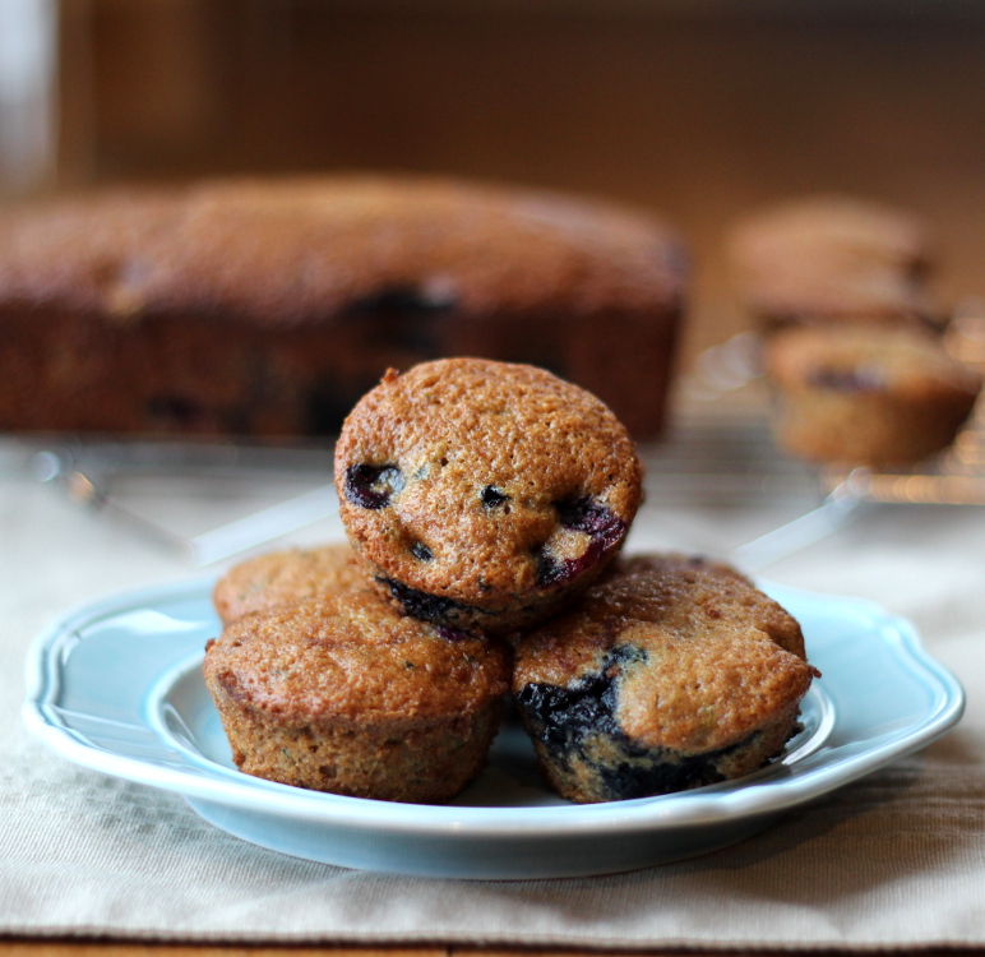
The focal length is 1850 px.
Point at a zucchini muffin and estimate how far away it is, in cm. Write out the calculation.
Location: (357, 698)
Endpoints: (204, 673), (498, 719)
Apparent size = sqrt((498 - 204)**2 + (719 - 673)**2) = 298 px
Actual size ~ 6.6 cm
Distance = focal length * actual size / apparent size = 1850 * 6.6 / 298 = 41.0 cm
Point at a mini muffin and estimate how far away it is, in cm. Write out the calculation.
Location: (484, 491)
Endpoints: (336, 476), (637, 507)
Apparent size = sqrt((637 - 336)**2 + (507 - 476)**2) = 303 px
Actual size ~ 6.8 cm
Distance = focal length * actual size / apparent size = 1850 * 6.8 / 303 = 41.5 cm
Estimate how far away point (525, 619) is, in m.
0.418
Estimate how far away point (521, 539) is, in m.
0.407
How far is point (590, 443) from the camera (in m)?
0.422
